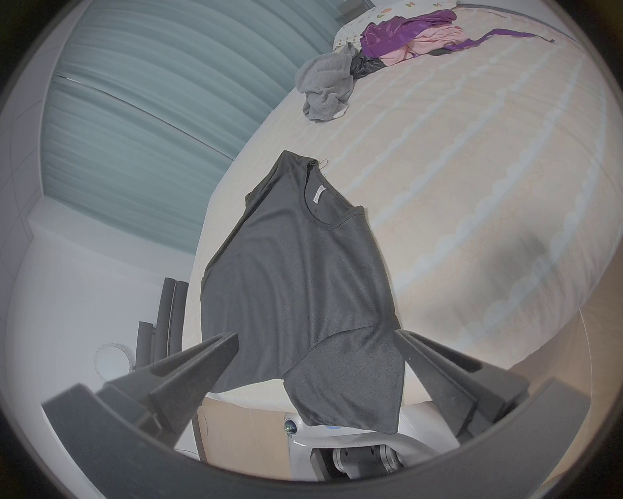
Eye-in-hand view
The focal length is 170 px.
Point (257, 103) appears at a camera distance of 109.5cm.
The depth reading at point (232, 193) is 75.3cm.
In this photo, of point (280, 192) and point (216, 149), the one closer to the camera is point (280, 192).
